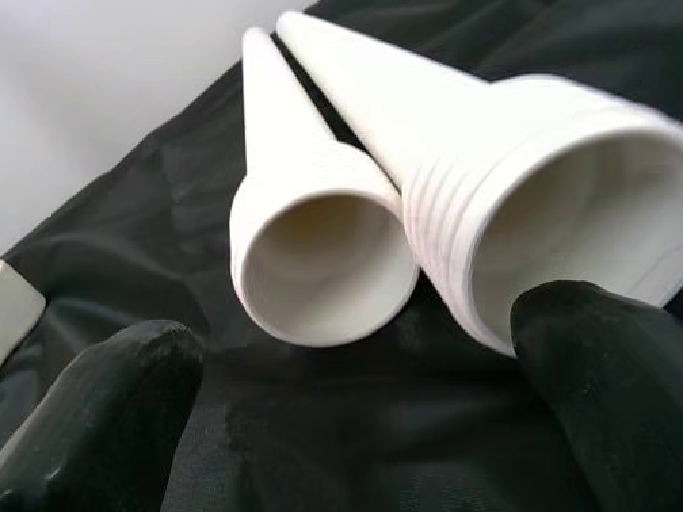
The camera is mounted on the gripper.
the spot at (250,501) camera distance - 12.4 cm
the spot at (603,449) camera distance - 7.5 cm
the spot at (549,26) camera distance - 24.4 cm
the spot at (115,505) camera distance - 6.4 cm
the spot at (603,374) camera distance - 7.5 cm
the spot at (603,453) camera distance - 7.5 cm
